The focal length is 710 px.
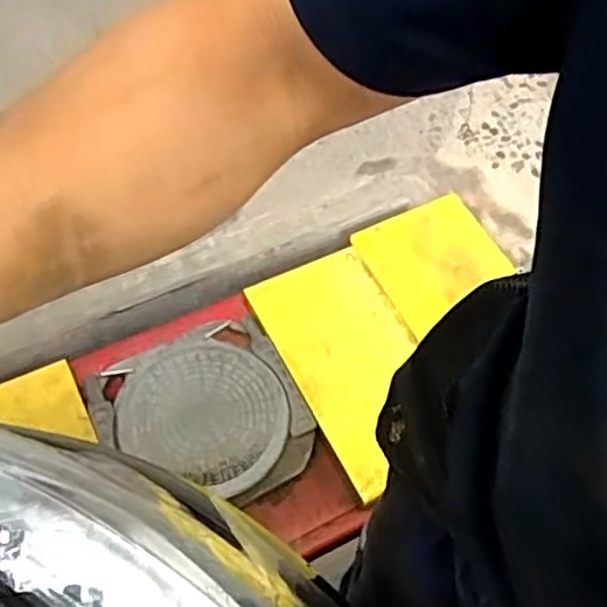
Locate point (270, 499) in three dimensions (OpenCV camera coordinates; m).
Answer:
(-0.064, 0.378, 1.376)

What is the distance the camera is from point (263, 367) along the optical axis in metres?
1.473

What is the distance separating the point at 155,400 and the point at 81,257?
115.7cm

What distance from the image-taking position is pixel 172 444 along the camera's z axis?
138.9 cm

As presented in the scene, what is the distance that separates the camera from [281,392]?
1.458m

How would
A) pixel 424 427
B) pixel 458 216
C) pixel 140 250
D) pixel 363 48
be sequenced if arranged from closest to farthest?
pixel 363 48 → pixel 140 250 → pixel 424 427 → pixel 458 216

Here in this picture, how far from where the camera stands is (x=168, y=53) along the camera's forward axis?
0.298 m

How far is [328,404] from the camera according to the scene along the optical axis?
1.439 metres

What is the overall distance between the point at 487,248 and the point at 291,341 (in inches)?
22.09

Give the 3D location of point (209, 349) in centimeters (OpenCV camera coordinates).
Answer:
(-19.6, 9.6, 148.8)

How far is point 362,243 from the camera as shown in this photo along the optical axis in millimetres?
1681

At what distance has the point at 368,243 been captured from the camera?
1.686 m

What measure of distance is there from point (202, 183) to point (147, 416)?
1.151 metres

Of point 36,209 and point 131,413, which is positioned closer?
point 36,209

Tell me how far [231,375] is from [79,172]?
1202 millimetres

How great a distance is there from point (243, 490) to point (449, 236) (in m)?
0.788

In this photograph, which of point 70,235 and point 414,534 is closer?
point 70,235

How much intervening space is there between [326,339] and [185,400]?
1.041ft

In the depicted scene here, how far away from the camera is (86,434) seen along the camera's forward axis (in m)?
1.422

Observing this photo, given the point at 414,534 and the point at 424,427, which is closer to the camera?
the point at 424,427

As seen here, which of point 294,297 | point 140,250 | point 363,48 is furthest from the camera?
point 294,297

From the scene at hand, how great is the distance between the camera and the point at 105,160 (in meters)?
0.288

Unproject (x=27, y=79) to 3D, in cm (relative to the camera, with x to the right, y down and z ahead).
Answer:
(-75.3, -60.9, 196.8)
